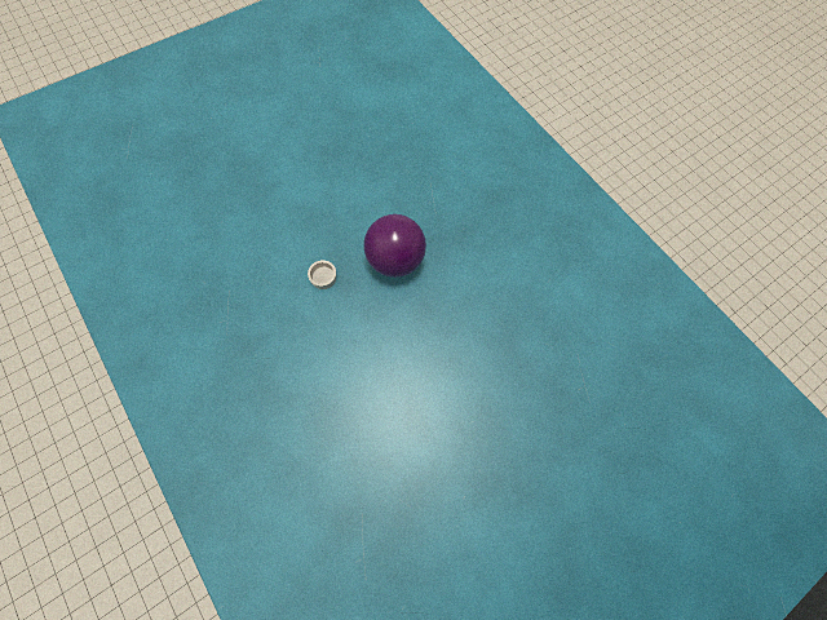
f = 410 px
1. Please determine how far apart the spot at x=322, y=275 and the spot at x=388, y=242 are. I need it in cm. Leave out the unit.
9.6
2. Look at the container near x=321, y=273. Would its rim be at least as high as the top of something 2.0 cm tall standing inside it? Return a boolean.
false
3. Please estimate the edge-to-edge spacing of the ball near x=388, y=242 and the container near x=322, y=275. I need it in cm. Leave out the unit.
3.7
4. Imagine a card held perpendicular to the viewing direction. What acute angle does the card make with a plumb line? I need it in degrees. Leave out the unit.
70
